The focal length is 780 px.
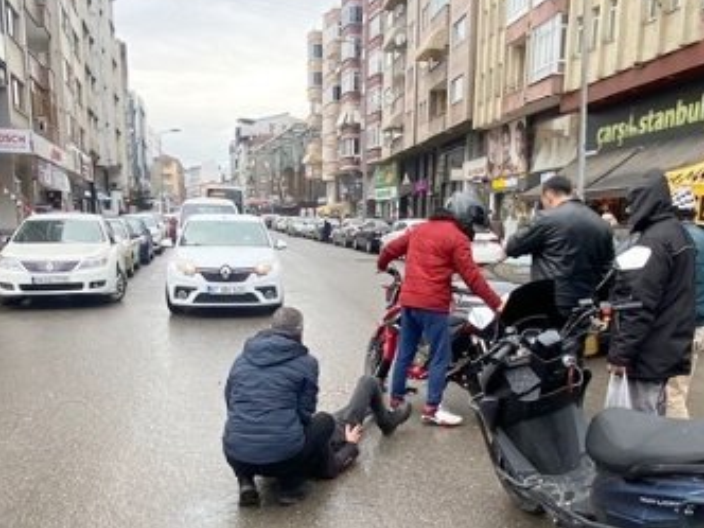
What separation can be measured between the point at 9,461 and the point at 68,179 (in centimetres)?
4372

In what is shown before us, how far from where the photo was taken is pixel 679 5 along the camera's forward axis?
2282 cm

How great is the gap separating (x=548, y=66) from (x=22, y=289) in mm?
23200

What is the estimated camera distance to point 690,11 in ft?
72.8

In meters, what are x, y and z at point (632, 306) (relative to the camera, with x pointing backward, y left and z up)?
(-4.38, -1.60, -0.26)

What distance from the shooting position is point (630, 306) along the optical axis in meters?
4.39

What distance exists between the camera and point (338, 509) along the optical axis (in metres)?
4.30

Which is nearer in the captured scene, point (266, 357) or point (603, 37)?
point (266, 357)

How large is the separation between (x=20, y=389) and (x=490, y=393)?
4.86 m

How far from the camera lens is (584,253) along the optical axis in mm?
6141

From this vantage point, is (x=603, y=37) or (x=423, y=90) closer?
(x=603, y=37)

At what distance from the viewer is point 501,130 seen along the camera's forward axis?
37465 millimetres

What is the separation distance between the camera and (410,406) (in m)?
6.21

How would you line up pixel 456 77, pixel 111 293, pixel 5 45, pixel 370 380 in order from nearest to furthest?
pixel 370 380 → pixel 111 293 → pixel 5 45 → pixel 456 77

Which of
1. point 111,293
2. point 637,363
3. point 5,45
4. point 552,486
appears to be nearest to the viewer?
point 552,486

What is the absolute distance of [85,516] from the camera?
423cm

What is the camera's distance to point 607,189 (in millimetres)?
24023

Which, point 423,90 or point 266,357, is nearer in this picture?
point 266,357

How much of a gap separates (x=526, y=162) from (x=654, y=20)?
10916 mm

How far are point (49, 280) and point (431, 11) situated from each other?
129 ft

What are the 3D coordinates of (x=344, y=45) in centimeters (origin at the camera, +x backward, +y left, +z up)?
(-7533, 56, 1959)

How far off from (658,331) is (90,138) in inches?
2260

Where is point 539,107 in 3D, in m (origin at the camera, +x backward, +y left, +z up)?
(-31.45, -7.39, 5.94)
